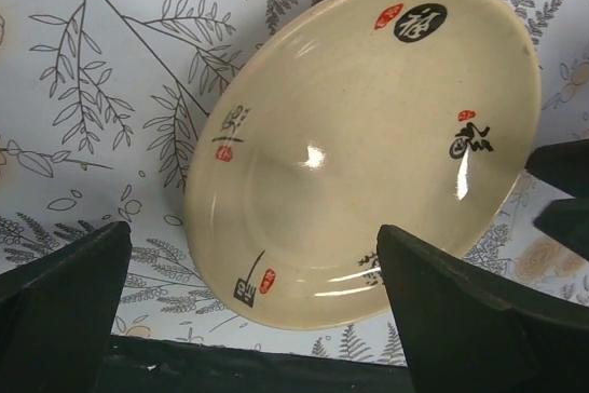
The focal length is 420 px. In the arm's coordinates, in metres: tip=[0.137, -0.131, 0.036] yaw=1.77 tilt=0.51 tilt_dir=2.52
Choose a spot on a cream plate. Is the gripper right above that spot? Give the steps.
Cream plate: at (386, 109)
Spot straight below the gripper: (235, 206)
Gap right in the picture: about 0.063 m
Gap up in the picture: about 0.032 m
Picture right, in the arm's axes = (cos(yaw), sin(yaw)) = (cos(1.77), sin(1.77)) = (-0.198, 0.980)
Picture up, in the arm's axes = (-sin(yaw), cos(yaw)) = (-0.980, -0.198)
Move = gap right * picture right + gap up * picture up = 0.063 * (-0.198, 0.980) + 0.032 * (-0.980, -0.198) = (-0.044, 0.055) m
New position = tip + move = (0.137, -0.131) + (-0.044, 0.055) = (0.093, -0.076) m
Length of the move = sqrt((-0.044)^2 + 0.055^2) = 0.070 m
Lined up (within 0.02 m)? 0.070 >= 0.02, so no
